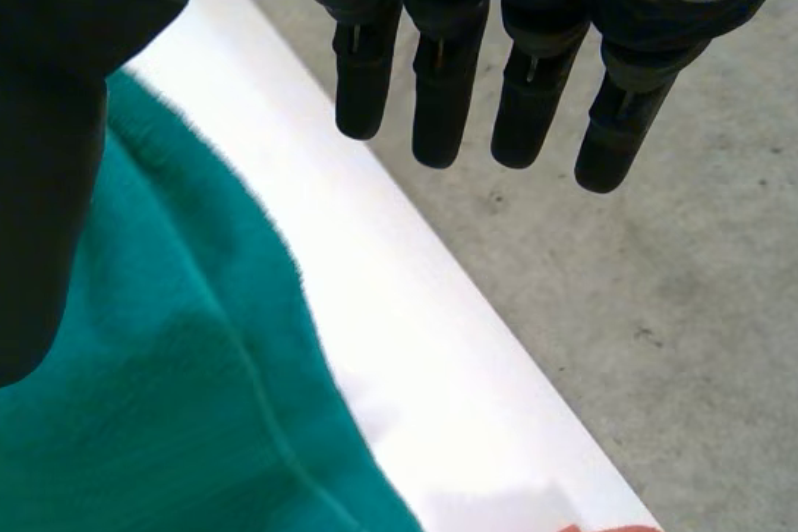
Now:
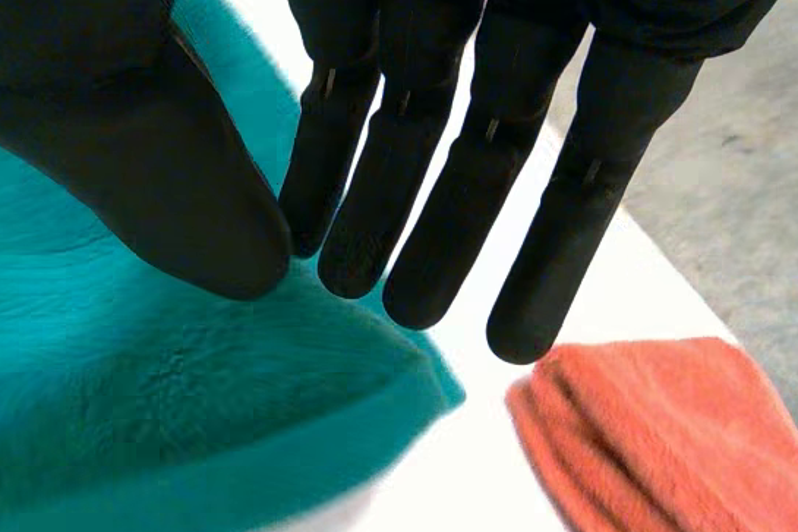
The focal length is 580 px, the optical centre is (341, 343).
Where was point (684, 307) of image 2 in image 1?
[608, 481]
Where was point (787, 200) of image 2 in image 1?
[691, 390]
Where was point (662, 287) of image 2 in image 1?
[589, 461]
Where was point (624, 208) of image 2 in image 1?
[551, 380]
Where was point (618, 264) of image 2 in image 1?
[553, 439]
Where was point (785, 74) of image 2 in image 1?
[686, 285]
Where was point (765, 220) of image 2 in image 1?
[673, 405]
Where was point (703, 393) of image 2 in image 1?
out of view
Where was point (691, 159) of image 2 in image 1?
[611, 343]
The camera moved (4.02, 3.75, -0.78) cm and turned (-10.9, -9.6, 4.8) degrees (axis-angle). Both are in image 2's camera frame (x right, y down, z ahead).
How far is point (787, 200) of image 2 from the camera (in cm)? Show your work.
Match in image 1: (691, 390)
Lens distortion: small
With the camera's turn undone = (691, 390) rotated by (10.9, 9.6, -4.8) degrees = (842, 240)
Parallax in x = 842 - 787 = 55 px
Pixels from centre = 842 - 341 = 501 px
Depth = (focal length * move right - pixels from centre * move ahead) / parallax = (580 * 4.02 - 501 * (-0.78)) / 55 = (2331.6 - (-390.78)) / 55 = 2722.38 / 55 = 49.5 cm
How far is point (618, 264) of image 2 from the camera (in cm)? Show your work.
Match in image 1: (553, 439)
Lens distortion: small
With the camera's turn undone = (553, 439) rotated by (10.9, 9.6, -4.8) degrees = (672, 307)
Parallax in x = 672 - 618 = 54 px
Pixels from centre = 672 - 341 = 331 px
Depth = (focal length * move right - pixels from centre * move ahead) / parallax = (580 * 4.02 - 331 * (-0.78)) / 54 = (2331.6 - (-258.18)) / 54 = 2589.78 / 54 = 48.0 cm
